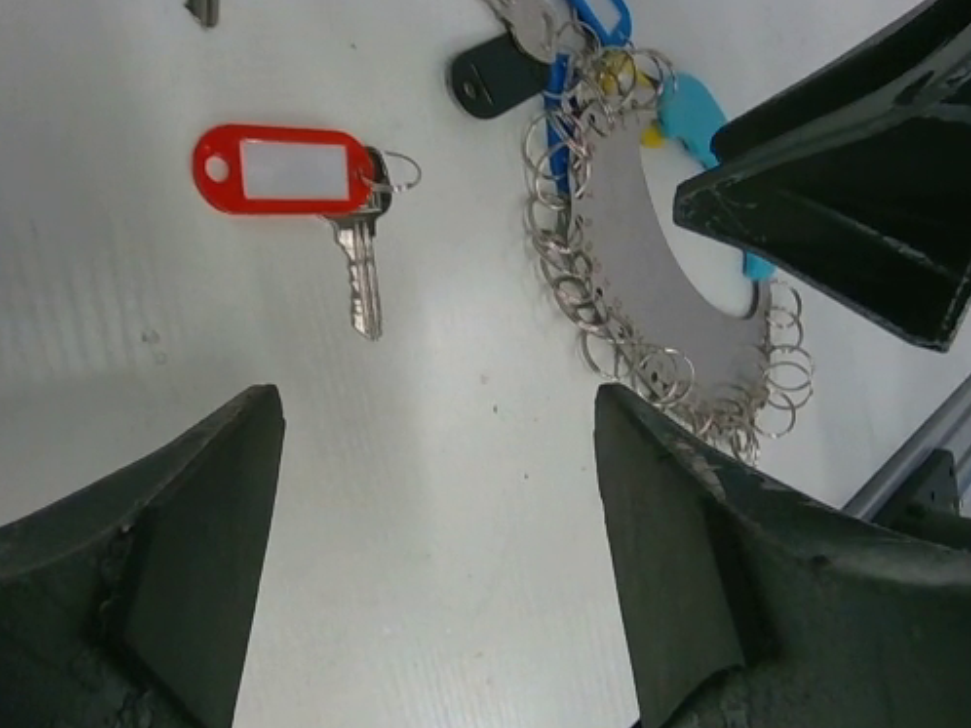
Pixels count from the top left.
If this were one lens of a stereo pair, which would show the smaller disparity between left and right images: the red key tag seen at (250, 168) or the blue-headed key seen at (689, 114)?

the blue-headed key

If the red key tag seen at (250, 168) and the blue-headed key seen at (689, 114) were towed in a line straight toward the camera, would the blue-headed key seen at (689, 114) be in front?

no

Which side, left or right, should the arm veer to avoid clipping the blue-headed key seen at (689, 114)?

left

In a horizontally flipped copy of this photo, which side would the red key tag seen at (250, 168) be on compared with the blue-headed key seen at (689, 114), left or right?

right

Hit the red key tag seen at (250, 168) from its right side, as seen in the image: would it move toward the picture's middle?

no

